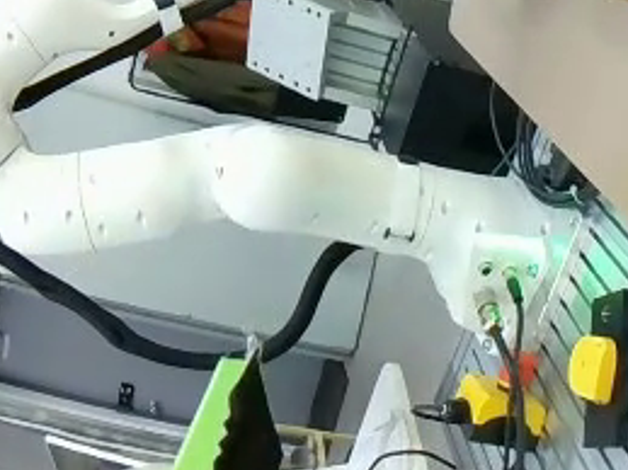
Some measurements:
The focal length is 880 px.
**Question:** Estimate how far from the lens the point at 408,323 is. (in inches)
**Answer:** 159.9 in or so.

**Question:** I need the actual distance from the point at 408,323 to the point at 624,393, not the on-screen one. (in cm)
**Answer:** Best guess: 331.4 cm.

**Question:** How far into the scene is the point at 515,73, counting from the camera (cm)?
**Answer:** 82.0 cm or so.

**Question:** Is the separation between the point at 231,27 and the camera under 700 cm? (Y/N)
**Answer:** Y

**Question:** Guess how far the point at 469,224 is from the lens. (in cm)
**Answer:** It's roughly 96.9 cm from the lens.

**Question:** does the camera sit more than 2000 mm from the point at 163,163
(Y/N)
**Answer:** N

